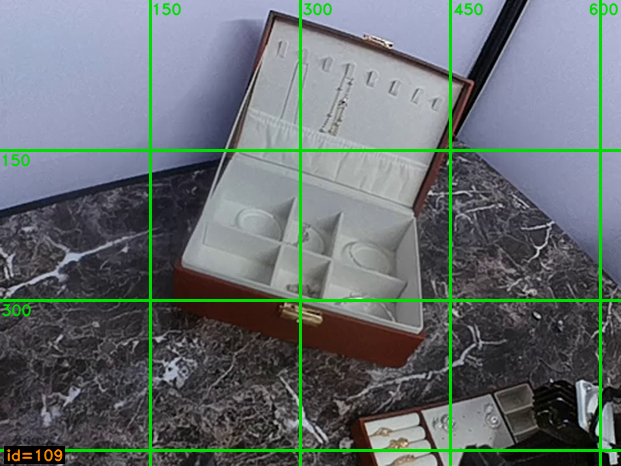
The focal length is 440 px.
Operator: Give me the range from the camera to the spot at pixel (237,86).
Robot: about 53.4 cm
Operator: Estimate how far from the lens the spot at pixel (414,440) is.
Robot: about 34.4 cm
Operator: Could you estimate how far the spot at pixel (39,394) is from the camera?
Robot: about 29.8 cm
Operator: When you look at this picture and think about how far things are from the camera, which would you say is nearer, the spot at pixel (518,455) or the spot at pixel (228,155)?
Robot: the spot at pixel (518,455)
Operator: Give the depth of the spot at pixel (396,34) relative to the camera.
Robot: about 63.5 cm
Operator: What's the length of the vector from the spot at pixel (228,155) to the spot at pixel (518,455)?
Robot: about 42.5 cm
